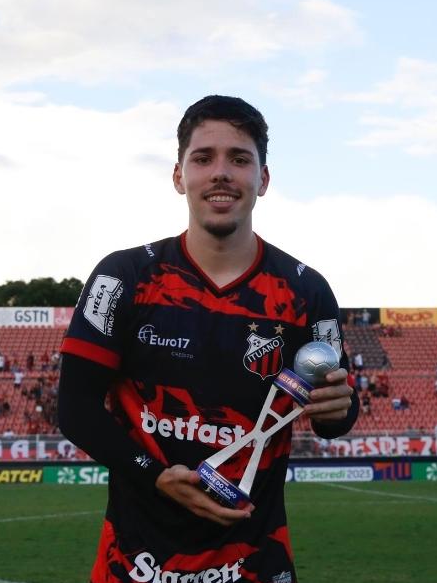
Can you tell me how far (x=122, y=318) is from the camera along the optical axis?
397 centimetres

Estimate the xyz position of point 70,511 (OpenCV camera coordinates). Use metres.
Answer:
(-2.82, 4.20, 21.78)

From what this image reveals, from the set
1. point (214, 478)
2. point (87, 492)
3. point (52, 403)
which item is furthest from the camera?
point (52, 403)

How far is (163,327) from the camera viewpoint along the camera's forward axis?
399 centimetres

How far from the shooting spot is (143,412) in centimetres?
399

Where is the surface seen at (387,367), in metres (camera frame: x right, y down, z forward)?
(7.30, 3.28, 49.30)

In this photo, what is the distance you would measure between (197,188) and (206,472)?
1.00 metres

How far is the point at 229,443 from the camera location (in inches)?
155

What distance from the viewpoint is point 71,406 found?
12.7 ft

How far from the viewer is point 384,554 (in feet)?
47.8

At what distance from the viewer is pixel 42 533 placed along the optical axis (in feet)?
57.2

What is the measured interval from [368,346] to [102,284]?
47.7 metres

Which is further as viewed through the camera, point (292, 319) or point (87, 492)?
point (87, 492)

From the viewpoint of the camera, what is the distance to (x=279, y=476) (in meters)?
4.07

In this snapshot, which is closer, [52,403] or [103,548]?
[103,548]

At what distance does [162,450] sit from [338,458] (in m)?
29.0

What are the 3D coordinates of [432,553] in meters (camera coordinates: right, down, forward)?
(2.76, 3.38, 14.72)

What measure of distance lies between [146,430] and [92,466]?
1138 inches

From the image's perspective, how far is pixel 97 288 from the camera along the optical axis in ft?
13.0

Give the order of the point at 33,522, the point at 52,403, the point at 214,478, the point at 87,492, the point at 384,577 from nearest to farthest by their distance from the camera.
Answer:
the point at 214,478 < the point at 384,577 < the point at 33,522 < the point at 87,492 < the point at 52,403

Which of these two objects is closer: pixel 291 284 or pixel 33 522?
pixel 291 284

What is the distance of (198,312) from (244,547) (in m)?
0.83

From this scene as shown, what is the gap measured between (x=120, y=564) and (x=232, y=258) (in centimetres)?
115
